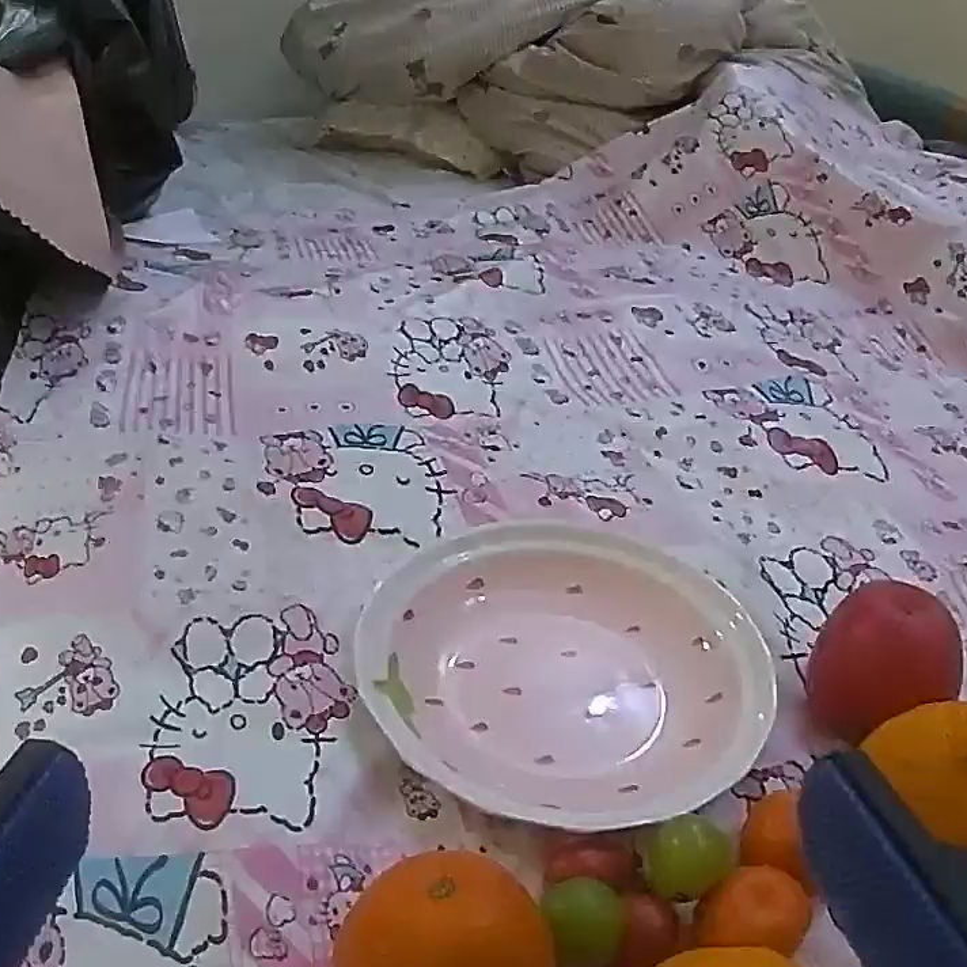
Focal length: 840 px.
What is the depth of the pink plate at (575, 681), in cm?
39.5
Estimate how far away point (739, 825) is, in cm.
33.4
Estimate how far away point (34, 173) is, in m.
0.554
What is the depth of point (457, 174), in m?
1.137
